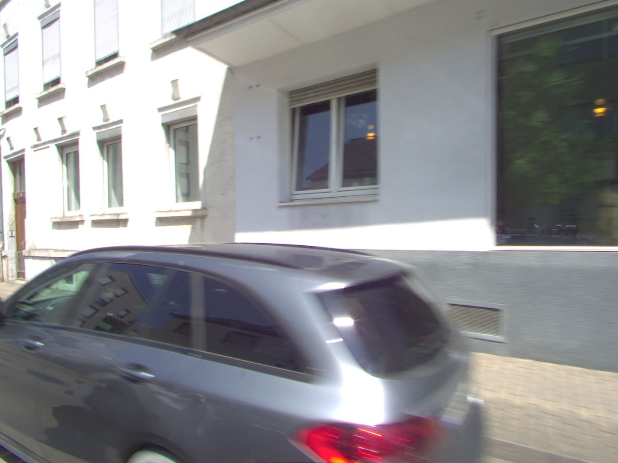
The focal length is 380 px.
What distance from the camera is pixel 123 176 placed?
8045mm

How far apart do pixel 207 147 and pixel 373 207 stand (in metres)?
3.37

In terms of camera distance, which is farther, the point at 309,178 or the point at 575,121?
the point at 309,178

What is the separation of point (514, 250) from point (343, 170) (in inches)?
98.1

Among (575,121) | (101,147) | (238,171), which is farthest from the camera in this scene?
(101,147)

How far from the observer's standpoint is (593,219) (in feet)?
15.5

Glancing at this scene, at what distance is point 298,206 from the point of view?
565 cm

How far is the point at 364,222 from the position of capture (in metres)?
5.11

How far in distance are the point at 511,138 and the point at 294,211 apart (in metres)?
2.94

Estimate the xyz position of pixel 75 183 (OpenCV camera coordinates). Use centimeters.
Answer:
(-638, -125, 1021)

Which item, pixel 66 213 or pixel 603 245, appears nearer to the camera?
pixel 603 245

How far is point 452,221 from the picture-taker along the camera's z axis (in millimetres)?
4511

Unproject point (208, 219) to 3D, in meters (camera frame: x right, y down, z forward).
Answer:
(-1.83, -0.21, 6.80)

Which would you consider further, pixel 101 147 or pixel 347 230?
pixel 101 147

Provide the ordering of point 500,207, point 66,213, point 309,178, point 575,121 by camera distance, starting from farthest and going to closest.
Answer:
point 66,213, point 309,178, point 500,207, point 575,121

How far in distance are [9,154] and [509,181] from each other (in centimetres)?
1337

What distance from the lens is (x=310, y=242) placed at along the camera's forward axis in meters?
5.55

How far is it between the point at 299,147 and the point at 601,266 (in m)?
4.11

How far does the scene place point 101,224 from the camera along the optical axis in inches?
338

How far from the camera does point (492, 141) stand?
4337 millimetres

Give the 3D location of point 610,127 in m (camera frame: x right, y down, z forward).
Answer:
(6.02, -1.99, 7.81)

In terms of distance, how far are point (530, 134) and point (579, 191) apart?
2.56ft

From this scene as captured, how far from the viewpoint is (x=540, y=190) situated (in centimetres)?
426
